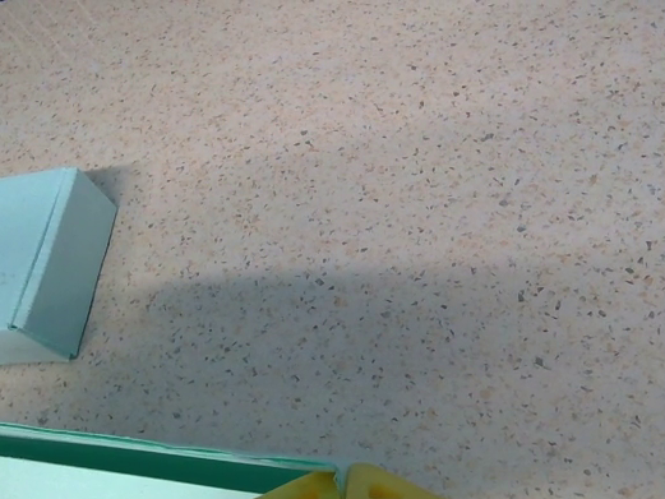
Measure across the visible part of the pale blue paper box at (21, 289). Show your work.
Actual size ≈ 11.0 cm
Edges: (21, 175), (21, 361)
Size in the image = 361 - 175 = 186 px
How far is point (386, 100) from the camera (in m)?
0.300
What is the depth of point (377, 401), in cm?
22.6
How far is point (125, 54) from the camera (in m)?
0.391
